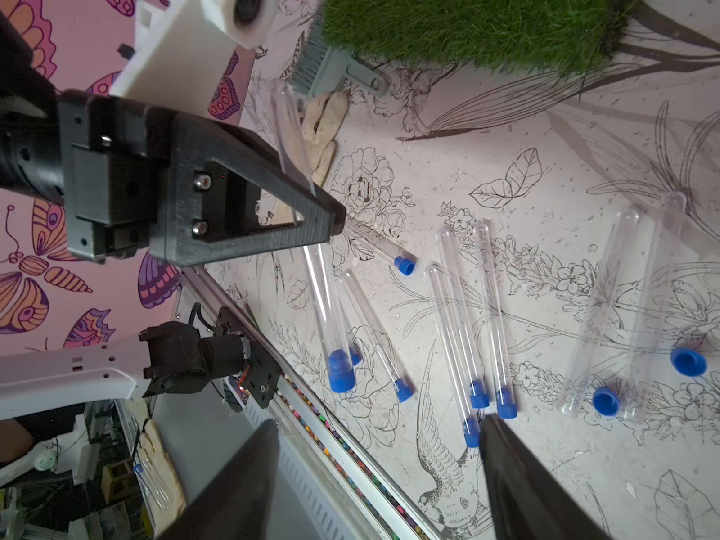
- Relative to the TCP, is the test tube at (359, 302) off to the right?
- No
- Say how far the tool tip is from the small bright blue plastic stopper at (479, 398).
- Approx. 20.4 cm
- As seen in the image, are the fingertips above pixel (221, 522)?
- Yes
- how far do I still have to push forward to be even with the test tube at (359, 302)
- Approx. 25.2 cm
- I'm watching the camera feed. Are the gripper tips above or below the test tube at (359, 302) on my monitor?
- Below
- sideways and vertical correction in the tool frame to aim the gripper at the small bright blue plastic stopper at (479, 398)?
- 8.6 cm right; 13.2 cm down
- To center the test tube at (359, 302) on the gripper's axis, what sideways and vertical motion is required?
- 2.9 cm left; 11.8 cm down
